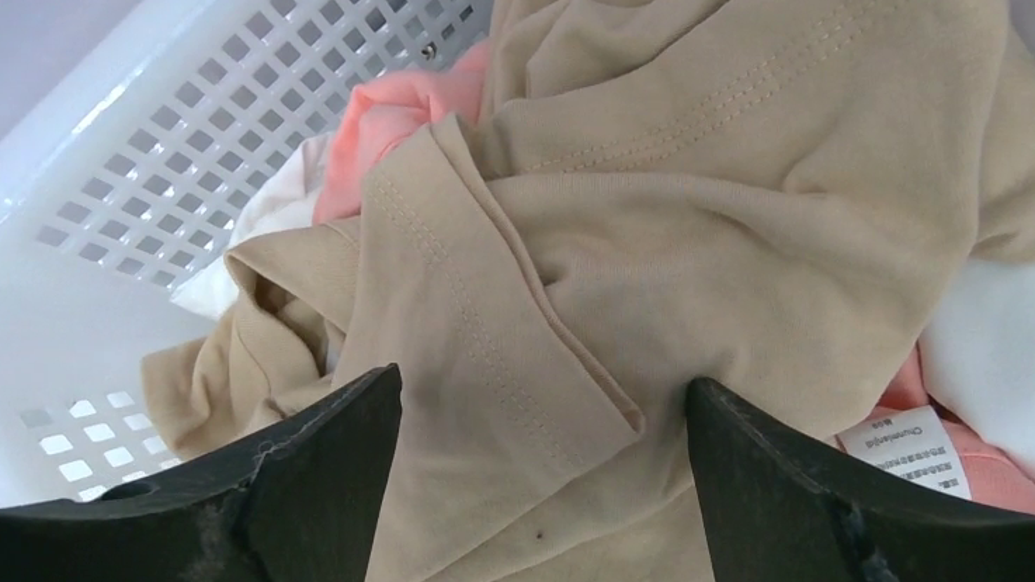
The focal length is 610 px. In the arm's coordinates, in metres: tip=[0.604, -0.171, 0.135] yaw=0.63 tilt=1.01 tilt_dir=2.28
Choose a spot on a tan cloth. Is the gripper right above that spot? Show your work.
Tan cloth: at (725, 191)
Going straight down, the gripper lands at: (540, 388)
Gap right in the image ≈ 0.045 m
Gap up in the image ≈ 0.044 m
Image right, in the arm's axes = (cos(yaw), sin(yaw)) = (cos(0.63), sin(0.63)) = (0.808, 0.589)
Image up, in the arm's axes = (-sin(yaw), cos(yaw)) = (-0.589, 0.808)
Move = gap right * image right + gap up * image up = 0.045 * (0.808, 0.589) + 0.044 * (-0.589, 0.808) = (0.010, 0.062) m
New position = tip + move = (0.604, -0.171) + (0.010, 0.062) = (0.614, -0.109) m
Distance to move = sqrt(0.010^2 + 0.062^2) = 0.063 m
Lined up (within 0.02 m)? 0.063 >= 0.02, so no
